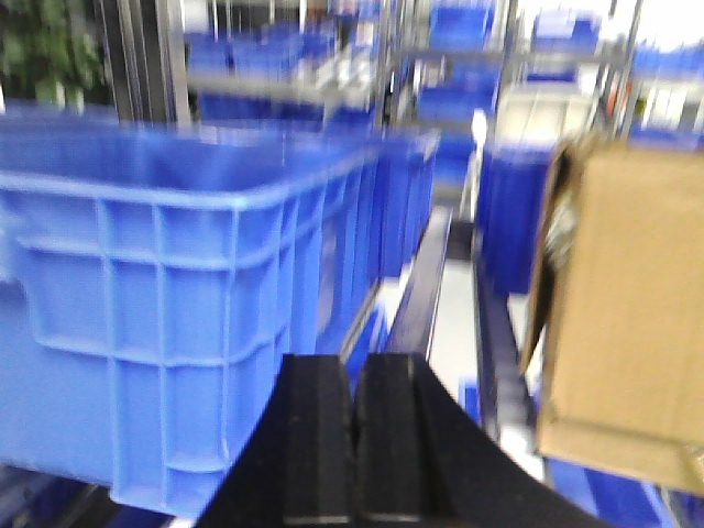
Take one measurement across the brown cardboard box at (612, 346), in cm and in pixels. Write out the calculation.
Physical size ~ 19.6 cm
Endpoints: (612, 140), (612, 472)
Size in pixels = 472 - 140 = 332 px
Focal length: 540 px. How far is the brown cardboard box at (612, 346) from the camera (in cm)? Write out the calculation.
Depth = focal length * physical size / size in pixels = 540 * 19.6 / 332 = 31.9 cm
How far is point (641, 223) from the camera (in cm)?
28.5
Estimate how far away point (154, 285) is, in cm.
23.2
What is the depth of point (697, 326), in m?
0.29
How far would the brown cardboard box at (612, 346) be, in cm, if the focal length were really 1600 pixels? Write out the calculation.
Depth = focal length * physical size / size in pixels = 1600 * 19.6 / 332 = 94.5 cm
